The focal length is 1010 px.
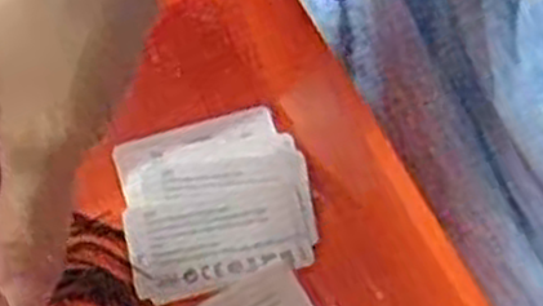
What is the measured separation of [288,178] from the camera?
39.2 centimetres

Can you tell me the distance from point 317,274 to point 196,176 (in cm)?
6.0

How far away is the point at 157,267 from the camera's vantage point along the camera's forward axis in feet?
1.248

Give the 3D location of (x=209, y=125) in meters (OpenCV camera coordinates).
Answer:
(-0.025, -0.011, 0.403)

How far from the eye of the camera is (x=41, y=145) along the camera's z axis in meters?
0.263

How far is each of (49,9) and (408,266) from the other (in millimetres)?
189

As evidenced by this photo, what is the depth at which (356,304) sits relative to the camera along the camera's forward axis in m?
0.389

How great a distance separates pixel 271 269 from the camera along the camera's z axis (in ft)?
1.268

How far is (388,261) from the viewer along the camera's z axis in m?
0.392

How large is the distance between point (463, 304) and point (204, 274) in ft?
0.325

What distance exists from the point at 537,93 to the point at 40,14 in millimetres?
186

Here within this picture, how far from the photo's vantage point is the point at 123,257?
1.262 feet

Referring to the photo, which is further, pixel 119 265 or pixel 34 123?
pixel 119 265

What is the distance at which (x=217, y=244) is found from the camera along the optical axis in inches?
15.16

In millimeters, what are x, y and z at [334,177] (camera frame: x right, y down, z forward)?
(25, 10, 398)

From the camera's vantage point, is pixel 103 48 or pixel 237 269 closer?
pixel 103 48

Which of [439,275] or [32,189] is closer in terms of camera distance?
[32,189]

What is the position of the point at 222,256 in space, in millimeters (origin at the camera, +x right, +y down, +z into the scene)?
(-19, 39, 385)

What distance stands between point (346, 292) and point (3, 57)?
0.180m

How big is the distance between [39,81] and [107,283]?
13.8 cm

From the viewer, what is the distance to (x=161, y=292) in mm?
380
